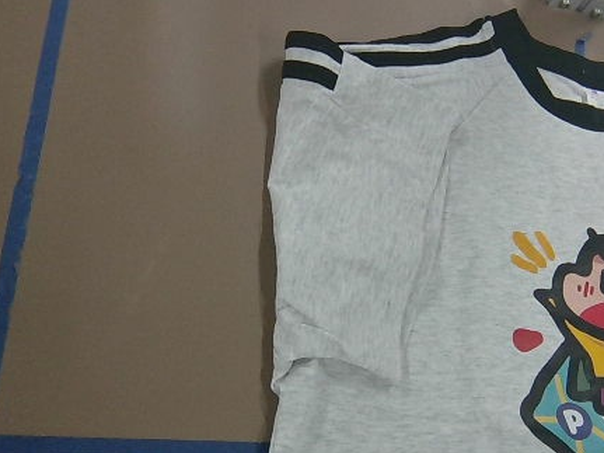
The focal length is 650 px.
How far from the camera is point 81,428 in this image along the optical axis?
0.336m

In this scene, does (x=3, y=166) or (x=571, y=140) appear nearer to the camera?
(x=3, y=166)

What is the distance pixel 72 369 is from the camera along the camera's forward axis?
13.65 inches

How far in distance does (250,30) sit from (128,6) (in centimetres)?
8.1

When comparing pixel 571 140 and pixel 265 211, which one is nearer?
pixel 265 211

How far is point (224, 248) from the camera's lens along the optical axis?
39.8 centimetres

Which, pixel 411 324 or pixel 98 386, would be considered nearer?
pixel 98 386

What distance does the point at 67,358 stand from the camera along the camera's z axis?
0.349m

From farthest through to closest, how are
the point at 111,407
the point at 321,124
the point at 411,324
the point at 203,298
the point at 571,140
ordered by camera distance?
the point at 571,140
the point at 321,124
the point at 411,324
the point at 203,298
the point at 111,407

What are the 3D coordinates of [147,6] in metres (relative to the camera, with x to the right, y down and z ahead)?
(-0.102, -0.146, 0.453)

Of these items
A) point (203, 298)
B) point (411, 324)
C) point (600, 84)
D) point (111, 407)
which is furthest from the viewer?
point (600, 84)

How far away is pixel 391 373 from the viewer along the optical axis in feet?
1.272

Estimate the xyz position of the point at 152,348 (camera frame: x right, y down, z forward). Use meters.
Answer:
(-0.082, 0.067, 0.362)

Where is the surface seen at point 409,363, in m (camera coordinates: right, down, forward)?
(0.066, 0.085, 0.394)

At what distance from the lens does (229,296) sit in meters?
0.386

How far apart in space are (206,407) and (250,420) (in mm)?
25

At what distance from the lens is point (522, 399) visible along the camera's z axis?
40.4cm

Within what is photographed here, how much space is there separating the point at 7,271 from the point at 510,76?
0.383 metres

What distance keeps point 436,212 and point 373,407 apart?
0.146 m

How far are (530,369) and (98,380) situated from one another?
0.266 m

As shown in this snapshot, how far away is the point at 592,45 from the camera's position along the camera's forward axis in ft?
1.820

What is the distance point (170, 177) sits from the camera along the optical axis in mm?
407

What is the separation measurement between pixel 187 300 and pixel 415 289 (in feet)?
0.476
